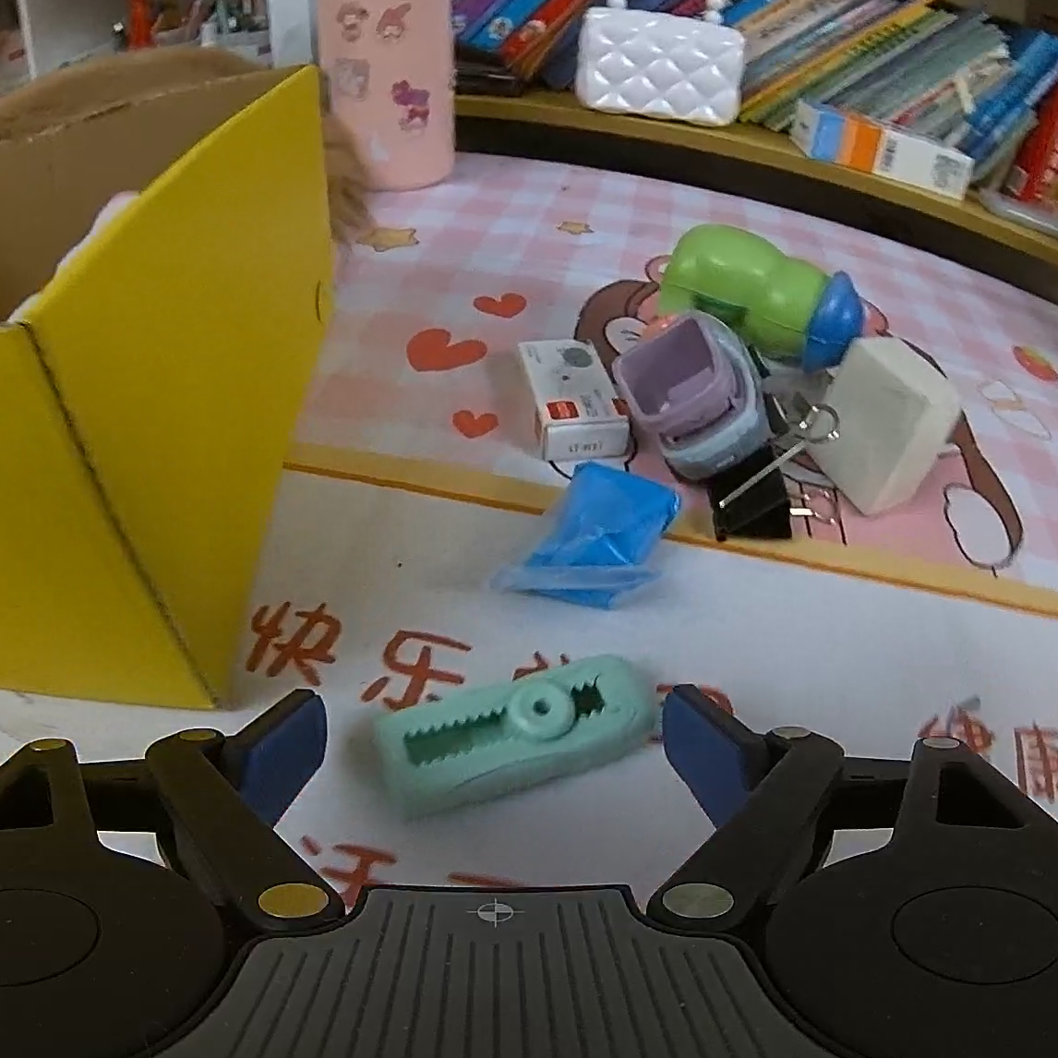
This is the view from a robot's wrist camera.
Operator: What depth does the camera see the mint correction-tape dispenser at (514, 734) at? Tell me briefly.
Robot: Its depth is about 154 mm.
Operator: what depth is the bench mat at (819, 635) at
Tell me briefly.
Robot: The depth is 191 mm.
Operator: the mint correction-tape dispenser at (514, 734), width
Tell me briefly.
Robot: Just about 26 mm.
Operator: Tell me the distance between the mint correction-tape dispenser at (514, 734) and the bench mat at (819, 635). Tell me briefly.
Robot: It comes to 101 mm.
